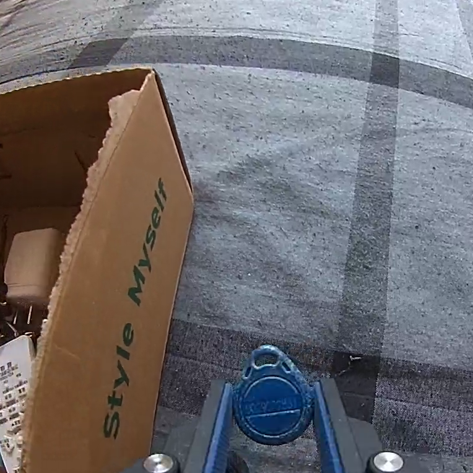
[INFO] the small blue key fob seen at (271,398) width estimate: 2.7 cm.
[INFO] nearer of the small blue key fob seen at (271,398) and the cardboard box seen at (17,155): The small blue key fob.
